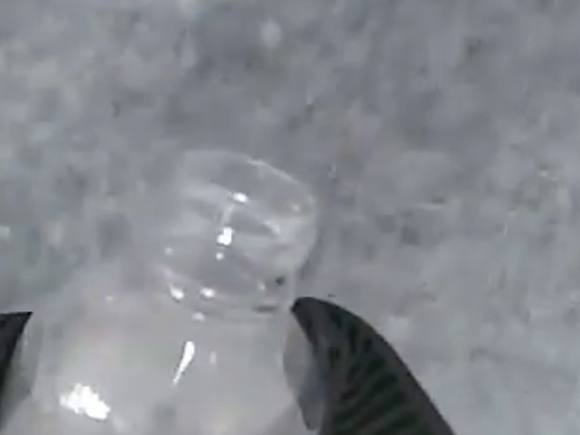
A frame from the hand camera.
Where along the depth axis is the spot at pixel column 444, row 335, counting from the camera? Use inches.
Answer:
7.4 in
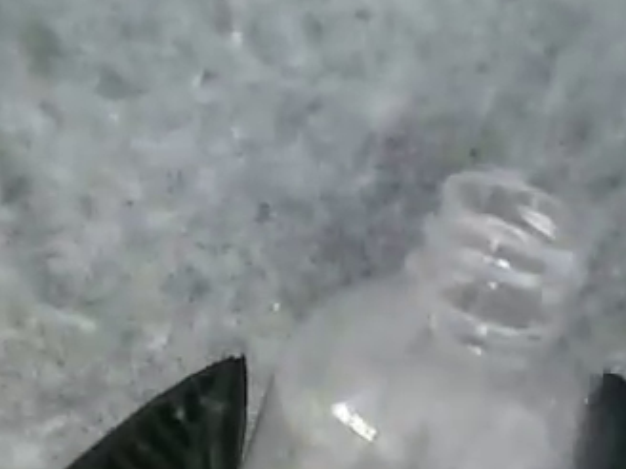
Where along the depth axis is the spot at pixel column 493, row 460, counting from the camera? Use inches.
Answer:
5.0 in
